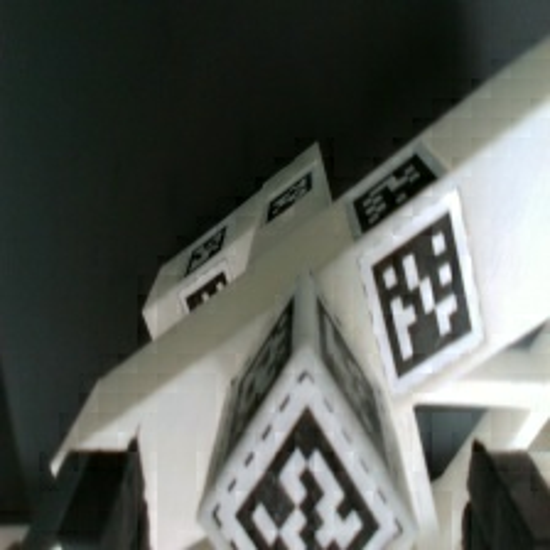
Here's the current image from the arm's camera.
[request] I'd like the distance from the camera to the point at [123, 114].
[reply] Roughly 7.7 inches.
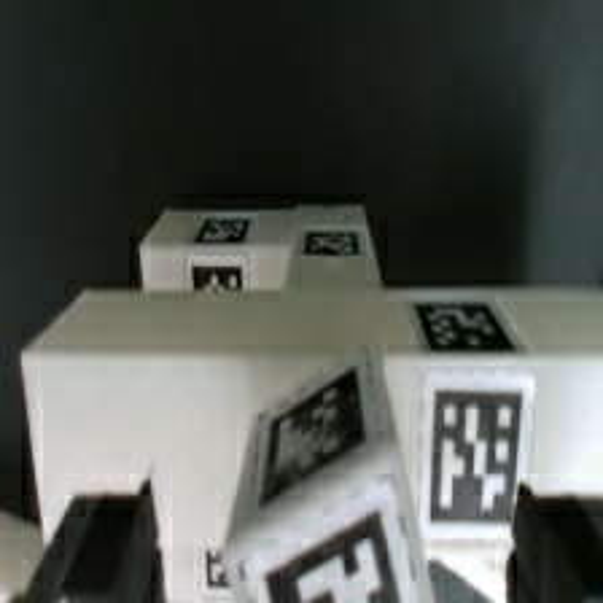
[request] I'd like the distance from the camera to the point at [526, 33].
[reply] Roughly 7.1 inches.
